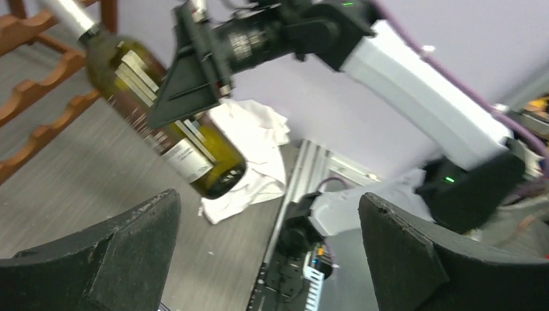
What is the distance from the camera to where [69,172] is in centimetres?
56.7

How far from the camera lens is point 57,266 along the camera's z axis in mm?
65

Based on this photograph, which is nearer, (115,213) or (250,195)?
(115,213)

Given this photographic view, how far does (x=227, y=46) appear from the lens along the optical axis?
33.9cm

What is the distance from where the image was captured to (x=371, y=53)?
1.034ft

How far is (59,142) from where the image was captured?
59.1 centimetres

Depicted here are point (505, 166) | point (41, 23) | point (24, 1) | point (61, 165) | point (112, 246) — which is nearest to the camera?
point (112, 246)

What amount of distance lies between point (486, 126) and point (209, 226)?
485mm

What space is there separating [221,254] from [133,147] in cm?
28.8

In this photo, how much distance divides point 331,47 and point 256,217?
1.414 ft

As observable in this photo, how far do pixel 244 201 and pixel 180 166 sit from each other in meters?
0.326

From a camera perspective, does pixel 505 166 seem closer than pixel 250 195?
Yes

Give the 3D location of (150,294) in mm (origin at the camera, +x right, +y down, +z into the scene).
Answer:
(-46, 51, 113)

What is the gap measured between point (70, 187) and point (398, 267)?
60.9 centimetres

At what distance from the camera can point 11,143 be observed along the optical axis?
0.554 m

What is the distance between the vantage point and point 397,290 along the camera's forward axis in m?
0.102

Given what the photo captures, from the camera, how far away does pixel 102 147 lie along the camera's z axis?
0.618 metres

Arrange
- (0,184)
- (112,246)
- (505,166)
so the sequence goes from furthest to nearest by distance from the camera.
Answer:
(0,184) > (505,166) > (112,246)

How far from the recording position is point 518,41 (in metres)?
0.543

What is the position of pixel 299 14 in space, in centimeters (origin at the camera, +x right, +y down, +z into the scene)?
(2.7, -15.0, 33.0)

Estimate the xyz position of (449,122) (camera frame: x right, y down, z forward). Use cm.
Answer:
(18.4, -3.4, 32.4)

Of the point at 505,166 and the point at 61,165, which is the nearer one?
the point at 505,166

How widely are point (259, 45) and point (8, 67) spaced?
0.616 m
